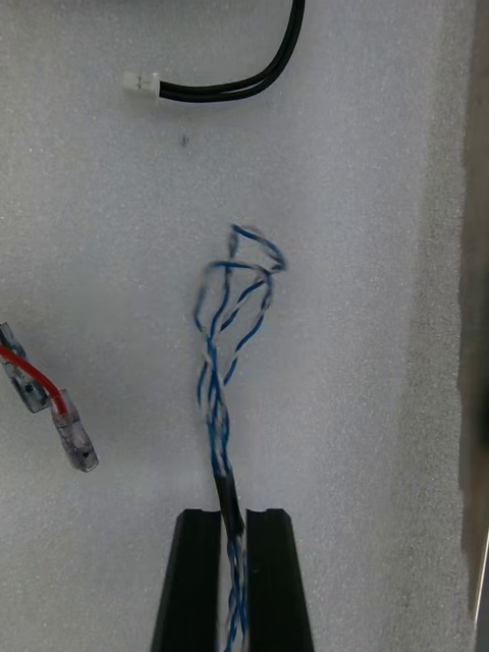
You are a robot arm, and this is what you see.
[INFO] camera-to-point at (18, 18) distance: 3.3 inches
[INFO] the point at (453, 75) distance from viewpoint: 4.2 inches
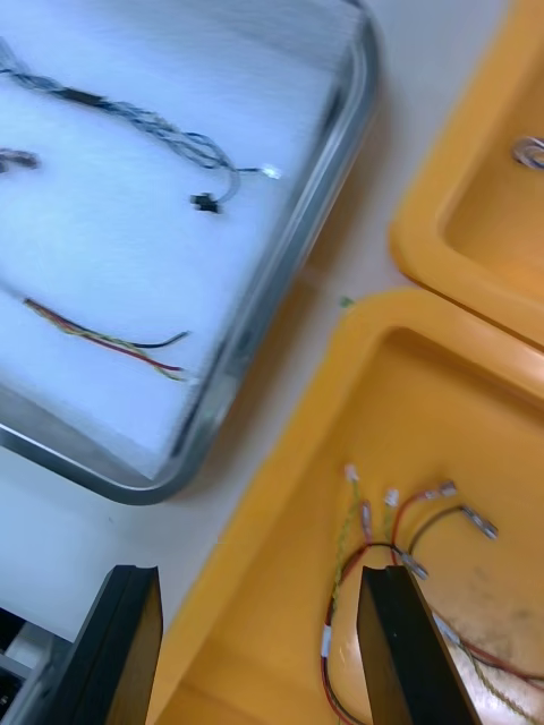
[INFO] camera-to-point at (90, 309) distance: 9.5 inches
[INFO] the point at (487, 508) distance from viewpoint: 9.6 inches
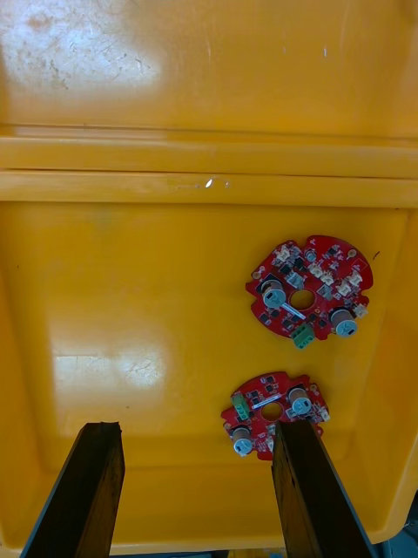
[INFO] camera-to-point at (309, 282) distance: 10.0 inches
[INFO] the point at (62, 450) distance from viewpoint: 12.6 inches
